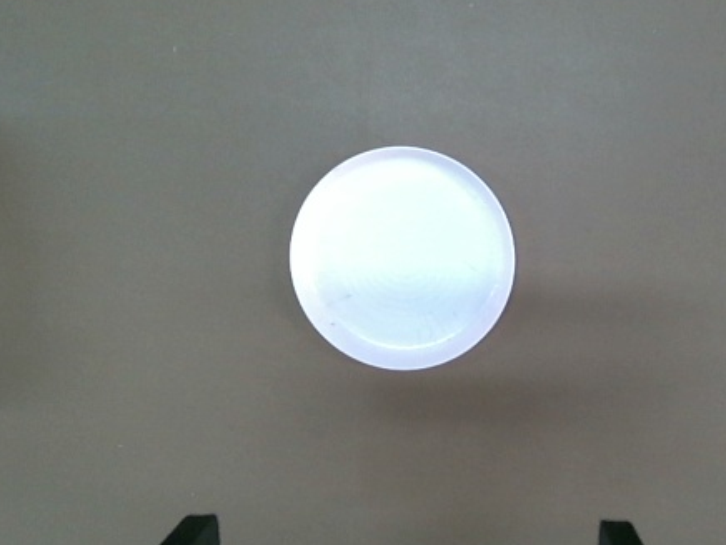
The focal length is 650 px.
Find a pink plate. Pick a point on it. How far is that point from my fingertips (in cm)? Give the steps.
Where the fingertips would meet: pixel (414, 536), depth ≈ 16.4 cm
Pink plate: pixel (402, 257), depth ≈ 54.3 cm
Ahead = object depth - fingertip depth = 54.3 - 16.4 = 37.9 cm
Right of the fingertips ≈ -3.6 cm
Down from the fingertips ≈ -9.7 cm
Total distance = sqrt(ahead^2 + right^2 + down^2) = sqrt(37.9^2 + (-3.6)^2 + (-9.7)^2) = 39.3 cm
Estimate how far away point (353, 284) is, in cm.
54.8
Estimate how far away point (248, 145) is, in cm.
53.0
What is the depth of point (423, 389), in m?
0.570
